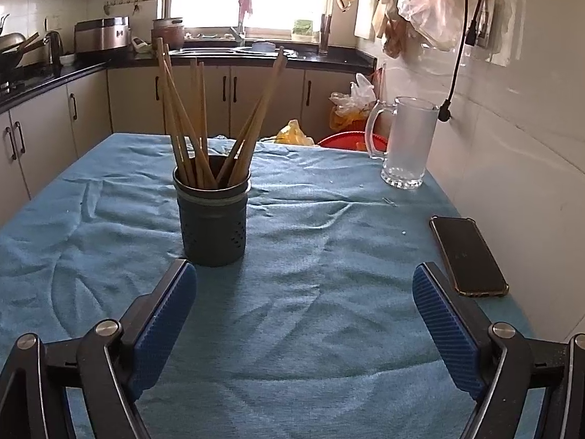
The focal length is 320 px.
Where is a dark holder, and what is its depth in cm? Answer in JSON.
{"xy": [211, 215], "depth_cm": 30.0}
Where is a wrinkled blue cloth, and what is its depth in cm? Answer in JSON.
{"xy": [305, 373], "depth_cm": 23.0}
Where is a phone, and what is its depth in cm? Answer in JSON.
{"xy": [473, 271], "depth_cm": 34.7}
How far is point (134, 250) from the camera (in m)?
0.332
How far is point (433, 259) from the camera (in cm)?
37.9
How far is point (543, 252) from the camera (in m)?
0.388
